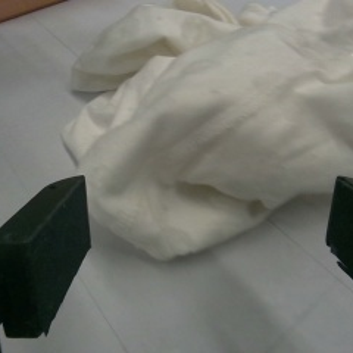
From the camera, how far is pixel (x=134, y=174) (inches)? 5.4
Distance to pixel (x=132, y=94) exceeds distance to pixel (x=59, y=324) by how much (inches)? 1.5
Estimate how far from the lens the cloth located at (x=263, y=125) is. In inches, please. 5.1
Find the depth of pixel (x=217, y=146). In inches, please. 5.2
Give me the range from the camera to pixel (x=58, y=241). In inches, please. 2.9
Straight-line distance, pixel (x=134, y=174) to the cloth located at (x=263, y=125) (inches)? 2.3
